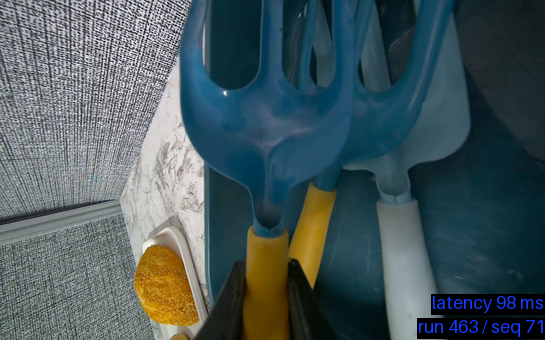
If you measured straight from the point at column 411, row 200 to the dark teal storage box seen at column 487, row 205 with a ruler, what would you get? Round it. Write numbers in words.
one inch
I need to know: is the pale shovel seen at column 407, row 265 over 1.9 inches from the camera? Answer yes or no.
yes
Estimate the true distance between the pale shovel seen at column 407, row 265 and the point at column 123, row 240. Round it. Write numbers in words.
twenty-nine inches
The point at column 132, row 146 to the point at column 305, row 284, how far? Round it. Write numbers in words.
seventeen inches
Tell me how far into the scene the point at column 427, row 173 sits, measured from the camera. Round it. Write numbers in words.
four inches
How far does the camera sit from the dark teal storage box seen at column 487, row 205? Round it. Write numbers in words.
three inches
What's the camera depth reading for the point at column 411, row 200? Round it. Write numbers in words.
four inches
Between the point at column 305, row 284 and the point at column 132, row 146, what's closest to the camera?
the point at column 305, row 284
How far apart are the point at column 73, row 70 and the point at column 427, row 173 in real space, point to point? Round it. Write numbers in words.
fourteen inches
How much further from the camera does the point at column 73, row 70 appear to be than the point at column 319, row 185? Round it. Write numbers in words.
five inches
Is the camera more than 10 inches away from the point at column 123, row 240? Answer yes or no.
yes
